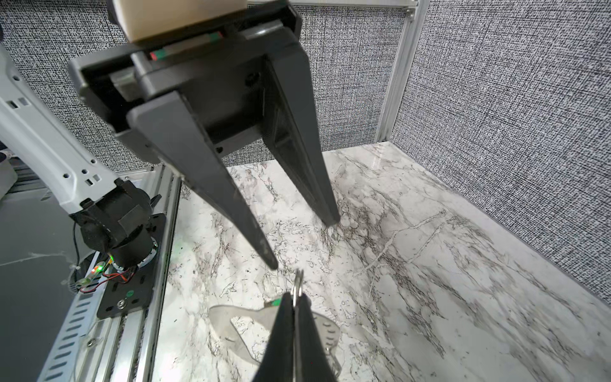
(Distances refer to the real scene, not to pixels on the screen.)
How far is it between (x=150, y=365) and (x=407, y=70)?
907 mm

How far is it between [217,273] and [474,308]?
438 mm

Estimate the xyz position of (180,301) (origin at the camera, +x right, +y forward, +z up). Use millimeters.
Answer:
(-188, 350, -183)

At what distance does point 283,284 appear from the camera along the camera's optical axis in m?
0.375

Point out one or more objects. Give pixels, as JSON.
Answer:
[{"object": "green key", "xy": [276, 302]}, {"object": "small silver ring", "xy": [298, 281]}]

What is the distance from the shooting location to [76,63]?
3.09 inches

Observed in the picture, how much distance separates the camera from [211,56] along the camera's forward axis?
0.090m

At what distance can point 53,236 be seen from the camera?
439 mm

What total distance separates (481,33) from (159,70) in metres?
0.701

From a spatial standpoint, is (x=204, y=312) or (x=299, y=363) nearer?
(x=299, y=363)

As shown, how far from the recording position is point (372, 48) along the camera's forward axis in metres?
0.662

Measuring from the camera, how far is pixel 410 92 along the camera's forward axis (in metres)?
0.712

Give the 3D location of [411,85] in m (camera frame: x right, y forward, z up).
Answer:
(0.380, 0.701, 0.300)

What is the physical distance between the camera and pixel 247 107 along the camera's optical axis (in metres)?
0.125

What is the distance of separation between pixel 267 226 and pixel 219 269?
4.94 inches

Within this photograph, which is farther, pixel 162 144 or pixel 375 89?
pixel 375 89

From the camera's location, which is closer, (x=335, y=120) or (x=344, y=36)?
(x=344, y=36)

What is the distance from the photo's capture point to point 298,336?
0.068 meters
